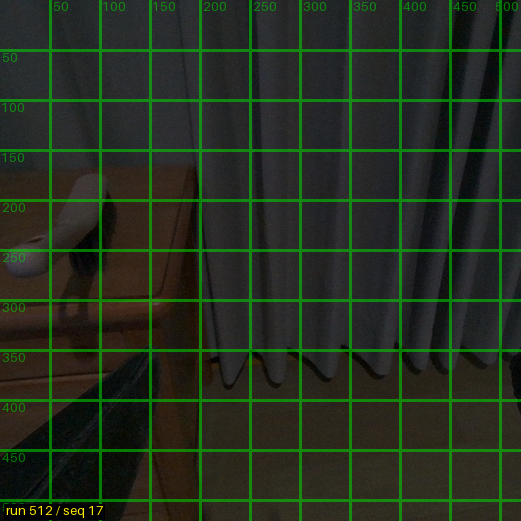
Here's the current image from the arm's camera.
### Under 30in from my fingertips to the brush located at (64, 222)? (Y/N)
Y.

